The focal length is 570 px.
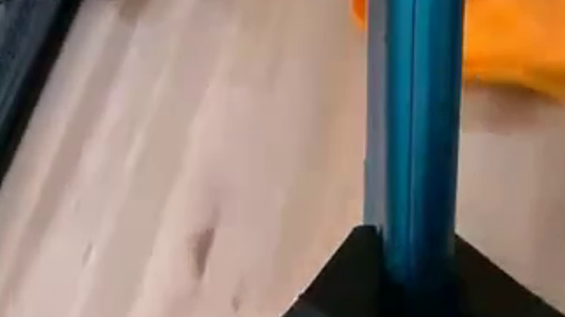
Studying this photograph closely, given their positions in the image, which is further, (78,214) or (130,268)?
(78,214)

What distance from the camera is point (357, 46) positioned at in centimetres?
33.4

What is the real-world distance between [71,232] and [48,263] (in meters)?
0.026

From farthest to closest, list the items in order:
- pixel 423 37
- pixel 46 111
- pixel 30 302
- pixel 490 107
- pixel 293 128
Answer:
1. pixel 46 111
2. pixel 30 302
3. pixel 293 128
4. pixel 490 107
5. pixel 423 37

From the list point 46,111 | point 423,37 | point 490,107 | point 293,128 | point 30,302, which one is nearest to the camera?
point 423,37

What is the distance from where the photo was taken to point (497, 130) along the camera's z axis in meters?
0.265

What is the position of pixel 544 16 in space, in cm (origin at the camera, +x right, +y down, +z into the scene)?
(12.5, -6.8, 25.7)

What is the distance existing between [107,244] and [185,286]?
0.077m

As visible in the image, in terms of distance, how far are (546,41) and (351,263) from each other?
212mm

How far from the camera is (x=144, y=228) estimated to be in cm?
36.9

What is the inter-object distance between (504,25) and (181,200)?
21.4cm

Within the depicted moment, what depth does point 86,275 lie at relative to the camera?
14.98 inches

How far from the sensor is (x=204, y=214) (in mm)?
346

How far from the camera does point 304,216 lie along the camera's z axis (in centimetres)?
30.7

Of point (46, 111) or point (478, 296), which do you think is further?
point (46, 111)

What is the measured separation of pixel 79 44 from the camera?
498mm

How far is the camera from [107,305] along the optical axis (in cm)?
36.0

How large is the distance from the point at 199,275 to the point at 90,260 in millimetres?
94

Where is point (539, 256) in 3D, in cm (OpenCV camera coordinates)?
(11.1, 4.2, 23.3)

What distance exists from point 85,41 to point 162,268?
0.784 feet

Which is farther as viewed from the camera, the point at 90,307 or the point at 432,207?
the point at 90,307

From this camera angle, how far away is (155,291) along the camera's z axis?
0.343m

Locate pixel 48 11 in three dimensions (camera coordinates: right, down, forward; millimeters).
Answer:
(-197, -125, 510)
